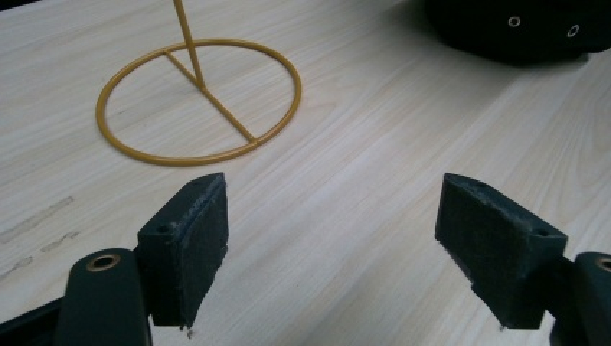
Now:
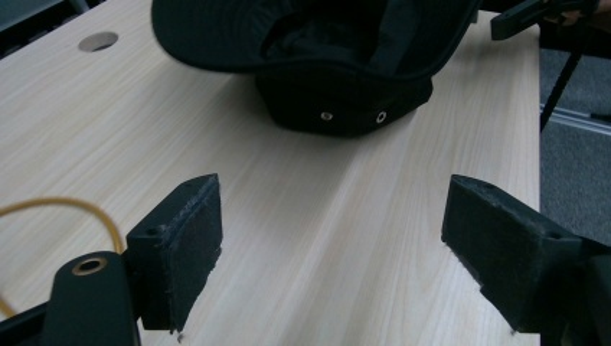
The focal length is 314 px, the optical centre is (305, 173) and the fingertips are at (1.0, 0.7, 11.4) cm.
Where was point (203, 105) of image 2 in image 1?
[368, 18]
